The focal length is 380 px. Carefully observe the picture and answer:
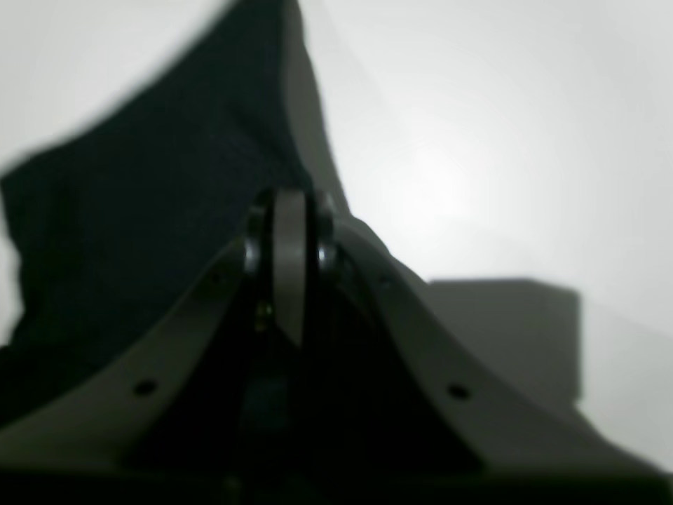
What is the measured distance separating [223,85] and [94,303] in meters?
0.110

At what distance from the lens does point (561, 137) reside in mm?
139

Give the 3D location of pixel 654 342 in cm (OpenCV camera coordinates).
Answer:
(9.9, 2.8, 12.9)

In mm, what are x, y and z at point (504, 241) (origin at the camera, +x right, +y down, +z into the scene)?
(58, -4, 140)

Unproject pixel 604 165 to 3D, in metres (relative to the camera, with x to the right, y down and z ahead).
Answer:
(0.088, -0.029, 0.136)

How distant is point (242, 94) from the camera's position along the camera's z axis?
0.464 feet

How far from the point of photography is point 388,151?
15.1cm

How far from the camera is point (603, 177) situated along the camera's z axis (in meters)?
0.136

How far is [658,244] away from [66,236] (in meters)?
0.226

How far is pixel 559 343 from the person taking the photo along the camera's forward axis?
0.135m

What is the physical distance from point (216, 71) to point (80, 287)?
111 mm

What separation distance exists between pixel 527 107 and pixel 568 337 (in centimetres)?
8.0

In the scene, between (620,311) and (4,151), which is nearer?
(620,311)

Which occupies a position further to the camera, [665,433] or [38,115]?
[38,115]

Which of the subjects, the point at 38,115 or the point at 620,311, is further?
the point at 38,115

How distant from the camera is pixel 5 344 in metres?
0.177

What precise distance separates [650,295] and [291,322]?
0.378 feet

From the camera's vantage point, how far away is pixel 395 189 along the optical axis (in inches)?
5.91

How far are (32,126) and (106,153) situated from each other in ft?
0.267

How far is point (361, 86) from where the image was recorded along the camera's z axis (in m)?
0.153

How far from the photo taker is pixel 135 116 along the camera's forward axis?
0.506 ft
